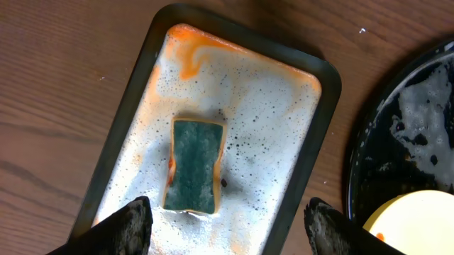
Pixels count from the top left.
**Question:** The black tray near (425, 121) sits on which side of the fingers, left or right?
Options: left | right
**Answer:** right

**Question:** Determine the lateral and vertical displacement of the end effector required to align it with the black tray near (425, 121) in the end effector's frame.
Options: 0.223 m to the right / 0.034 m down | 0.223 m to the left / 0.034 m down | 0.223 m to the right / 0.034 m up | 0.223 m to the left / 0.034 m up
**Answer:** 0.223 m to the right / 0.034 m down

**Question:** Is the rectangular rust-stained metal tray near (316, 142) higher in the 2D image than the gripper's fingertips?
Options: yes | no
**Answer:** yes

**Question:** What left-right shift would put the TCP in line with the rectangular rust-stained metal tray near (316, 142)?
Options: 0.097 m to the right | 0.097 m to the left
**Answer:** 0.097 m to the right

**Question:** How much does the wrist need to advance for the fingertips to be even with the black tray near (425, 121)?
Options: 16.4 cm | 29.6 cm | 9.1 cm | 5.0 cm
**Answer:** 16.4 cm

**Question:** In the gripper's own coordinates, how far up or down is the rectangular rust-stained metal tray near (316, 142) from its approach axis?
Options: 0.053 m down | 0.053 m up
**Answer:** 0.053 m down

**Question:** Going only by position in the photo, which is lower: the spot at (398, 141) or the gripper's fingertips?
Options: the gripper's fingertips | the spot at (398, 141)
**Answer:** the gripper's fingertips

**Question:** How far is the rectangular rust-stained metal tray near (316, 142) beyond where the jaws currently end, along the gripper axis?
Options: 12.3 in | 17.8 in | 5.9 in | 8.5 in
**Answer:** 5.9 in

